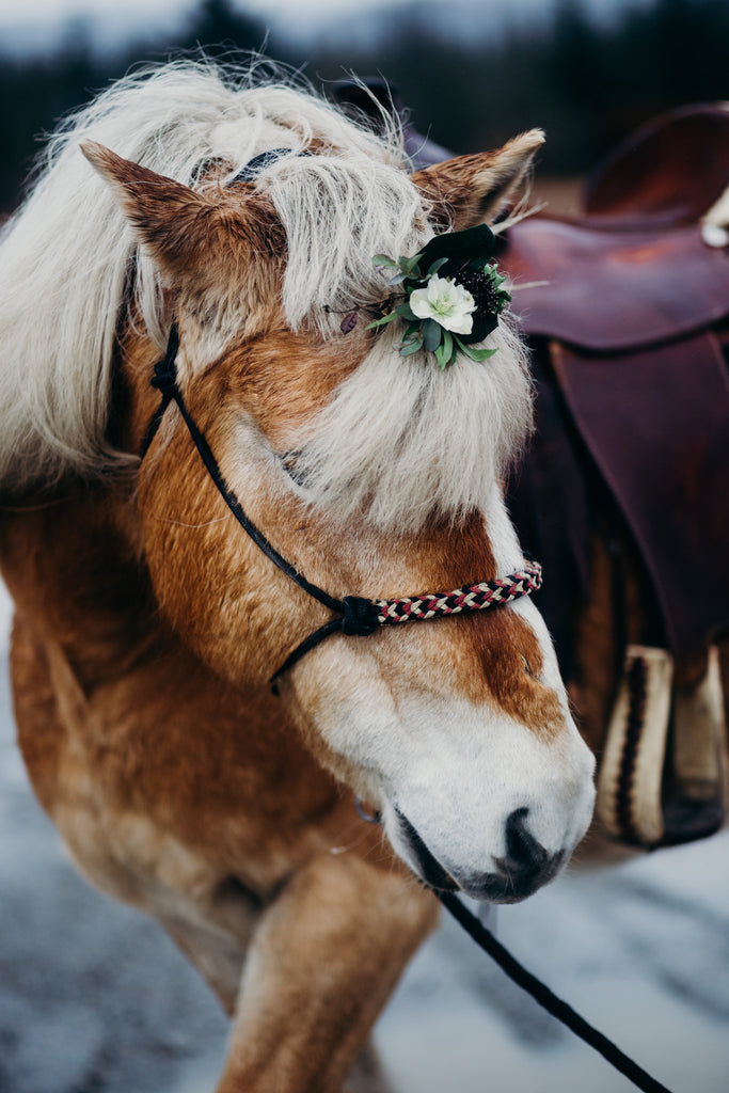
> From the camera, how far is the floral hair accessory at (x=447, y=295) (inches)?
37.0 in
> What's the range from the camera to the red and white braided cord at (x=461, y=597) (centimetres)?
95.0 cm
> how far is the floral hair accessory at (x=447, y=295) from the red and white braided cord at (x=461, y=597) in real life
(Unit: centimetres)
22.9 cm
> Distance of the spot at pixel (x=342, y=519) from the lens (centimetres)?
95.8 cm
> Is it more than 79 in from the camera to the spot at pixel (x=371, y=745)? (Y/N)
N
